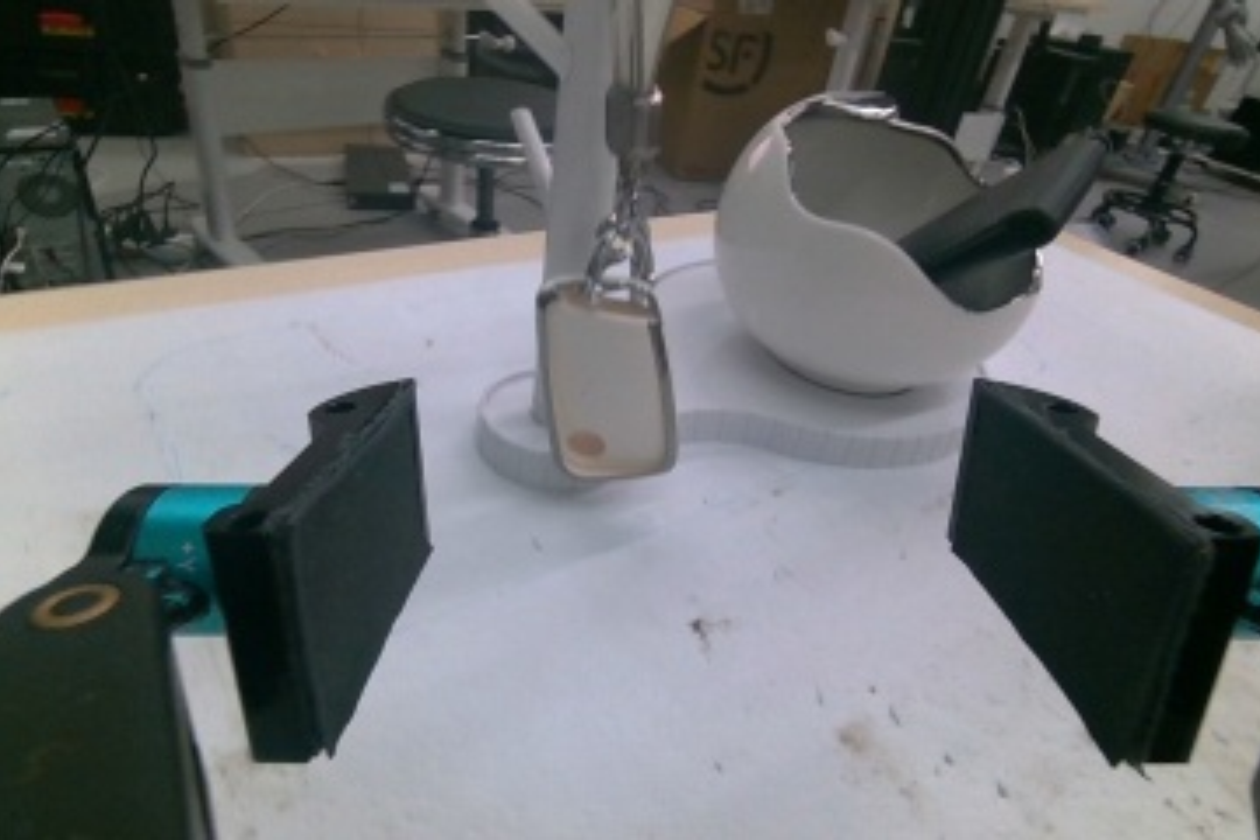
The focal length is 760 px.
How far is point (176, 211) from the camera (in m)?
1.805
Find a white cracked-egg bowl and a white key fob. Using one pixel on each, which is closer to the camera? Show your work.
White cracked-egg bowl: at (862, 264), depth: about 26.5 cm
White key fob: at (607, 379), depth: about 23.1 cm
Comparison: 23.1 < 26.5
Closer to the camera: white key fob
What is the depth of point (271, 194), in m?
2.081
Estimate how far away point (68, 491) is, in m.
0.230
